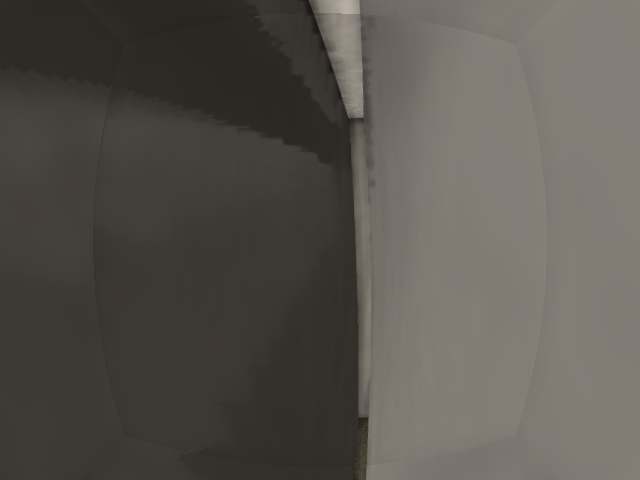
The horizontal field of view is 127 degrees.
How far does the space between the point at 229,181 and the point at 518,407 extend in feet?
0.543

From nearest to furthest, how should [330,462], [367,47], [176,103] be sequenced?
[176,103] → [367,47] → [330,462]

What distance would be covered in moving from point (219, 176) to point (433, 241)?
0.377ft

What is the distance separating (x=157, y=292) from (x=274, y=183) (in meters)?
0.166

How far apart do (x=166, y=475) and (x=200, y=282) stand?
91 millimetres

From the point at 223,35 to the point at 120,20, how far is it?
91 mm

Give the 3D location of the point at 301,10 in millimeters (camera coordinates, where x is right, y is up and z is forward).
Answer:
(-30, 375, 368)

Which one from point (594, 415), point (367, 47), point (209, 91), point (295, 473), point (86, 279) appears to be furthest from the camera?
point (367, 47)

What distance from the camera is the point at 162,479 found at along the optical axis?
0.246 feet

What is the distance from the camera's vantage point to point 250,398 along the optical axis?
0.171 m

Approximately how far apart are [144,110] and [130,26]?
3.5cm

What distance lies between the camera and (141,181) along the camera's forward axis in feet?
0.292

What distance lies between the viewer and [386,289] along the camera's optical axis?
1.117ft

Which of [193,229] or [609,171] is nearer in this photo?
[609,171]

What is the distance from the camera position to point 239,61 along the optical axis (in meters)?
0.166

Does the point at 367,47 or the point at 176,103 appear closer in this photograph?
the point at 176,103

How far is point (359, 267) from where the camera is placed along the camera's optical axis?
2048mm

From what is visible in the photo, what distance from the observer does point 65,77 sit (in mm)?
49

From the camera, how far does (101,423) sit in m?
0.058

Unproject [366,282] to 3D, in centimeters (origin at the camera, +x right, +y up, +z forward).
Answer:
(33.8, -30.9, 206.7)

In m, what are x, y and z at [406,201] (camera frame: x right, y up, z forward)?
(0.047, 0.021, 0.152)

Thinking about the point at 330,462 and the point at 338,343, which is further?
the point at 338,343

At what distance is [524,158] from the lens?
31 millimetres
